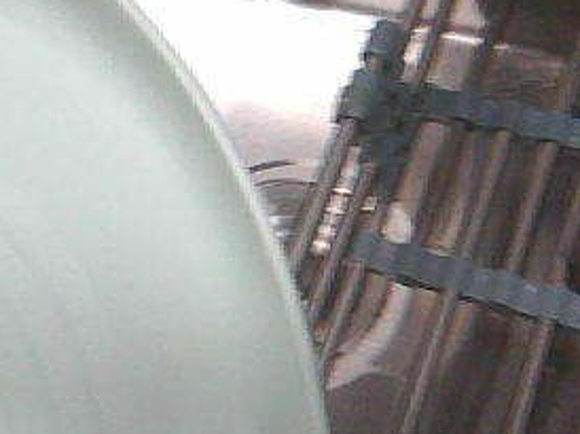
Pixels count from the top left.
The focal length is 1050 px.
Which lies at a shorter distance from the camera: the surface at column 574, row 227 or the surface at column 119, row 45?
It looks like the surface at column 119, row 45 is nearer.
Tell me the distance from the viewpoint to the surface at column 30, row 299.
Somewhere near 155mm.
How far does the surface at column 500, row 15 sit from the surface at column 119, row 45?
Somewhere around 301mm.
